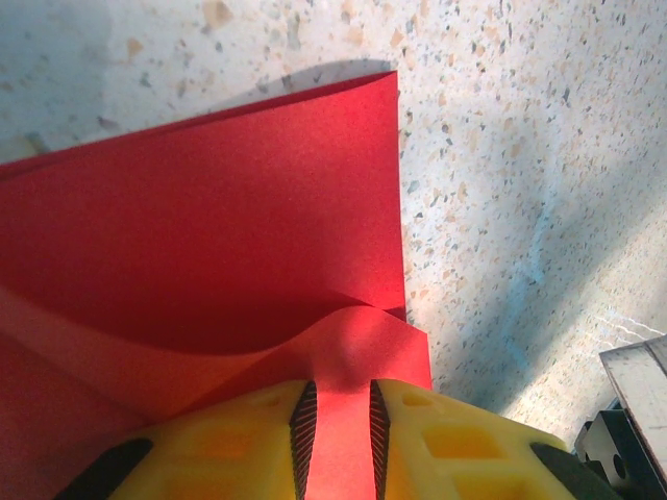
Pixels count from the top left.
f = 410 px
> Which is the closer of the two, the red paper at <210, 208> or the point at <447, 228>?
I'd say the red paper at <210, 208>.
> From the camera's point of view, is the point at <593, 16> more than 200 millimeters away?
no
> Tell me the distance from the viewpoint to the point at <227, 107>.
Looks like 59 millimeters.
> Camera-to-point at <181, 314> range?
About 64 millimeters.
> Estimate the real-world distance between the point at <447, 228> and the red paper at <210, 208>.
The distance is about 66 millimeters.
